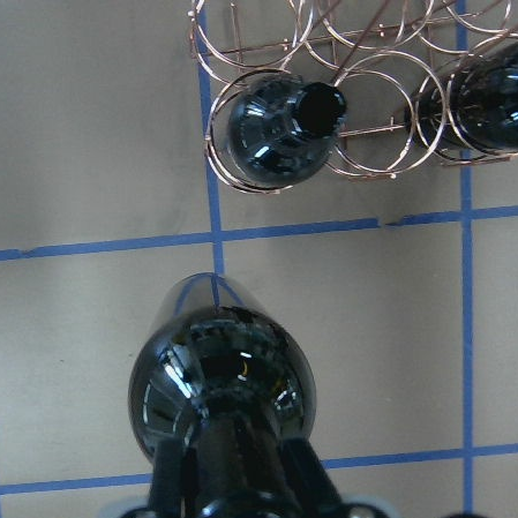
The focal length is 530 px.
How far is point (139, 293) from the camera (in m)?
0.518
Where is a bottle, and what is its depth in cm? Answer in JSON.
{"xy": [285, 124], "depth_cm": 25.7}
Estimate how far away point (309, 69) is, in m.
0.491
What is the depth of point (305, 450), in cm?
14.6
